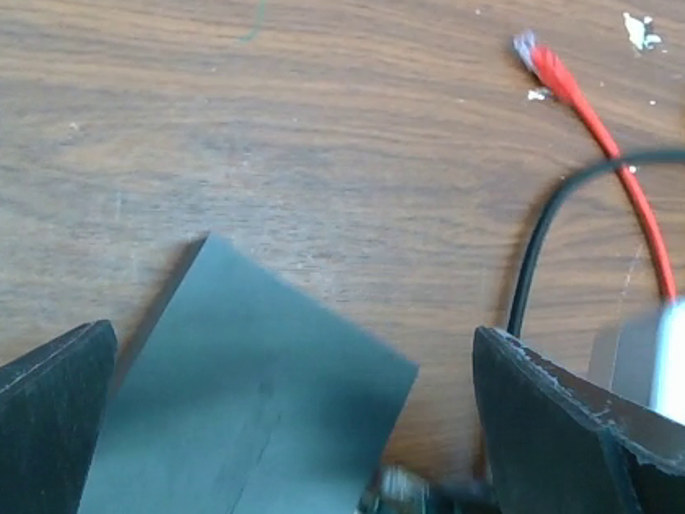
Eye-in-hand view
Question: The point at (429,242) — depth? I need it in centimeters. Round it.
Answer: ~29 centimeters

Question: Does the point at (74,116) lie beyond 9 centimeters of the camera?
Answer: yes

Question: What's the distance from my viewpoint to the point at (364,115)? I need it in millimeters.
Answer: ~278 millimeters

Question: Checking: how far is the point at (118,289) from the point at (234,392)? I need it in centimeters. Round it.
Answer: ~6 centimeters

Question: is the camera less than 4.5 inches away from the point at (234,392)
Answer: no

